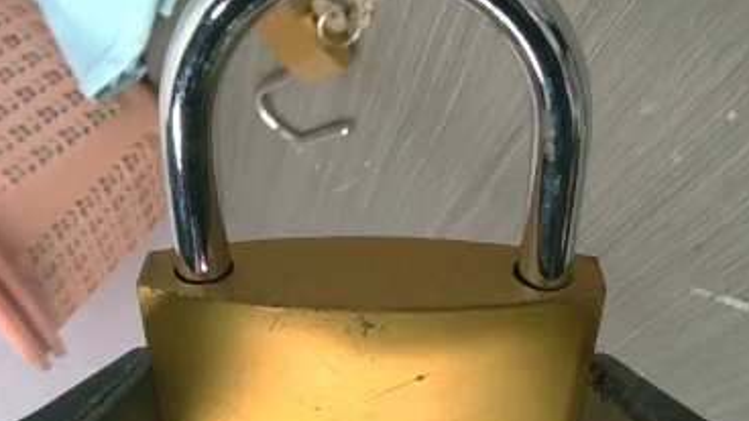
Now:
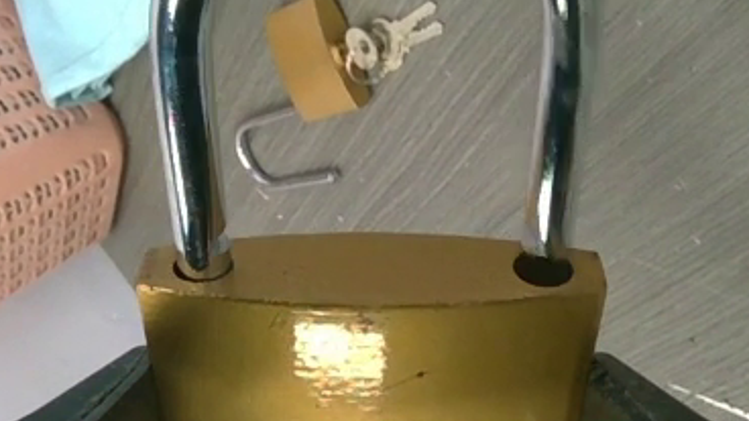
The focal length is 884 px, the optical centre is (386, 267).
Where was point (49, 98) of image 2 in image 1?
[90, 95]
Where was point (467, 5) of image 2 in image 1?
out of view
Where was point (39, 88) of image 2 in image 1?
[80, 86]
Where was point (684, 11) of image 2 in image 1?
out of view
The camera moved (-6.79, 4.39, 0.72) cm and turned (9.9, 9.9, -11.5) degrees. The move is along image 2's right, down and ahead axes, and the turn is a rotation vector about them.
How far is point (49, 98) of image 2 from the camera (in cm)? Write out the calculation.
Same point in image 1: (90, 95)
Lens distortion: small
Without the rotation = (90, 95) rotated by (-9.9, -9.9, 11.5) degrees = (-53, 169)
Disparity in x = -53 - 49 = -102 px
Pixels from centre = -53 - 386 = -439 px
Depth = (focal length * move right - pixels from centre * move ahead) / disparity = (884 * (-6.79) - (-439) * 0.72) / (-102) = (-6002.36 - (-316.08)) / (-102) = -5686.28 / (-102) = 55.7 cm
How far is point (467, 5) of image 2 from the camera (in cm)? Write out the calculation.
Same point in image 1: out of view, so can't triangulate
Depth by eye ~ 36.2 cm
